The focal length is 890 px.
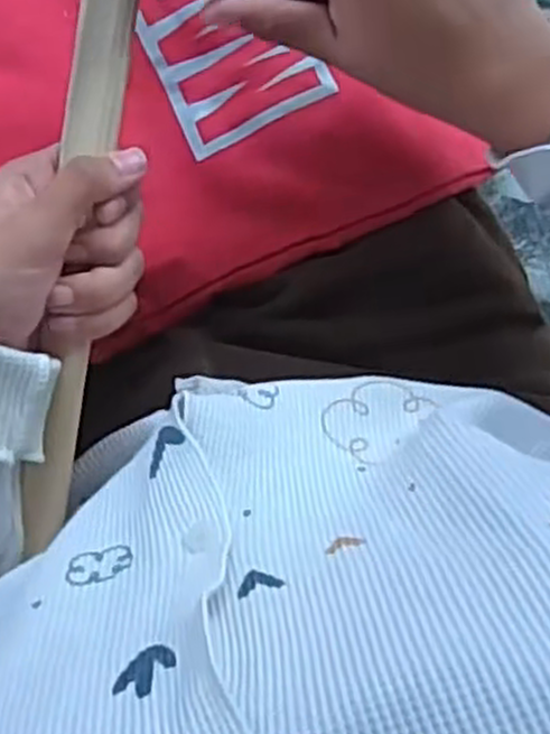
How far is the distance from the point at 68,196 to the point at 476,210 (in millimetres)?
252

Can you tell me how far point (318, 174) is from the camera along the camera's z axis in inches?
16.85

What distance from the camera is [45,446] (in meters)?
0.36

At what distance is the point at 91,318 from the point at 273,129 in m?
0.15

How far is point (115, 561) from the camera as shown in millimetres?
304

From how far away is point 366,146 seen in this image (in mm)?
426

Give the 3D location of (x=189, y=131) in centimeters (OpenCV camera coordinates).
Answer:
(-4.3, -11.9, 43.6)

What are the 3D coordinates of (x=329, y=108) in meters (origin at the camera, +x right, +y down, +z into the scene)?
(0.027, -0.128, 0.429)

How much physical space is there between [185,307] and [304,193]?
0.263ft

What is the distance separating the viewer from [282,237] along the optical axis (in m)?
0.43

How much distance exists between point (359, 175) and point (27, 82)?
0.17 metres

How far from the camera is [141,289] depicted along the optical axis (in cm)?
42.8

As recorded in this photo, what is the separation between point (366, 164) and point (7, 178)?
0.570ft

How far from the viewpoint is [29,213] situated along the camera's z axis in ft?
1.05

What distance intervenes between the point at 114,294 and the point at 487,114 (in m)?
0.16

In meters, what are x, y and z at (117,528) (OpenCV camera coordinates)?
(-0.056, 0.054, 0.317)

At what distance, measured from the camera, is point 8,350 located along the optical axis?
12.93 inches

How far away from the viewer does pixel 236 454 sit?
33.3 cm
